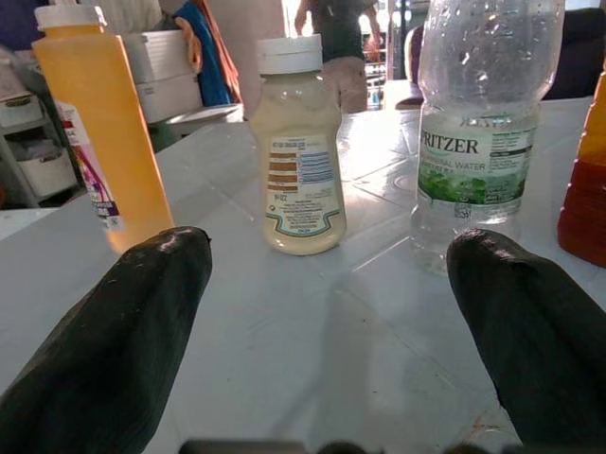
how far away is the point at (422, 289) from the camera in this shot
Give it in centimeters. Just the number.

23.2

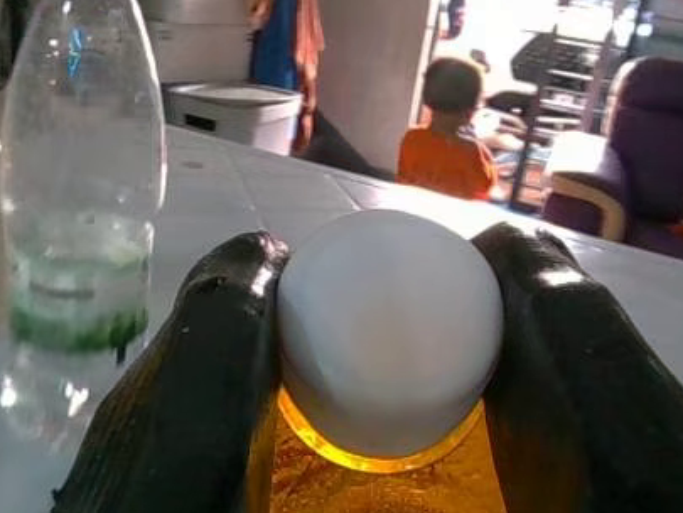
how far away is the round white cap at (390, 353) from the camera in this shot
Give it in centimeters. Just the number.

7.6

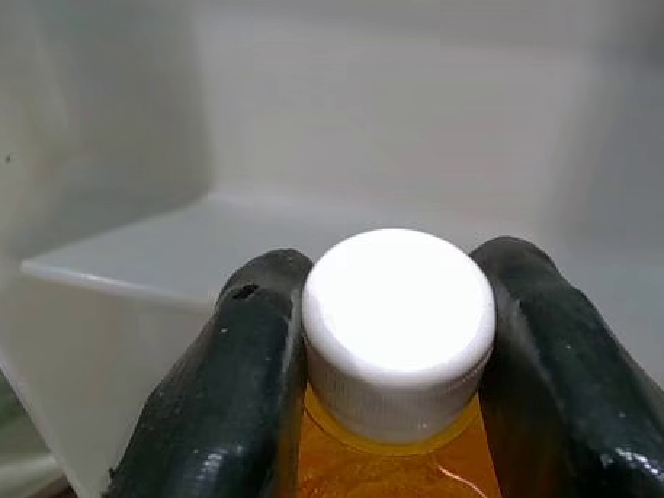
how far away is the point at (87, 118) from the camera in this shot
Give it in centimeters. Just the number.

25.8

